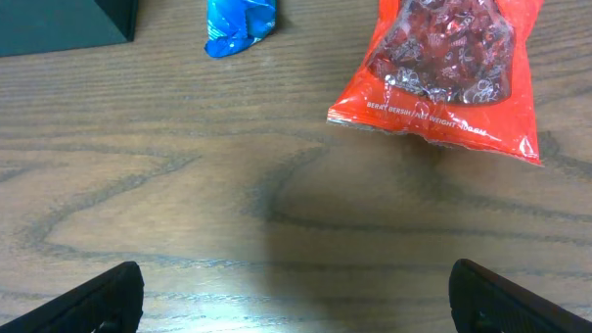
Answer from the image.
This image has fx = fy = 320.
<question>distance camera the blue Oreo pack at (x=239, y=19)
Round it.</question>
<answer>around 0.20 meters</answer>
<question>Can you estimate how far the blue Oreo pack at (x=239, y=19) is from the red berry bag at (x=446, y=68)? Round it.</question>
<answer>around 0.12 meters</answer>
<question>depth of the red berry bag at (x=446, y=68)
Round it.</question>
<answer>around 0.17 meters</answer>
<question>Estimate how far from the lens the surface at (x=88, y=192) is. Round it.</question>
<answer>around 0.19 meters</answer>
